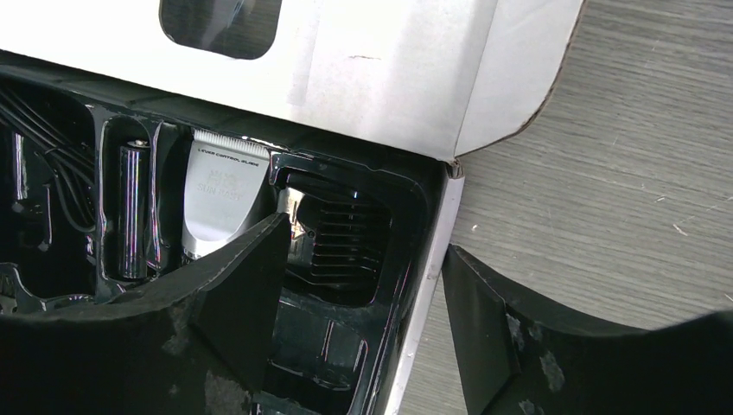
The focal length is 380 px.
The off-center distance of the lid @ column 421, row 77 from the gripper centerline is 21 millimeters right.
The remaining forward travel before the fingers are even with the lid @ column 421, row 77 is 31 millimeters.
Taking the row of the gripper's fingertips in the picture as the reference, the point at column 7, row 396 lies below it.
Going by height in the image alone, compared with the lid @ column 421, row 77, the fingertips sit lower.
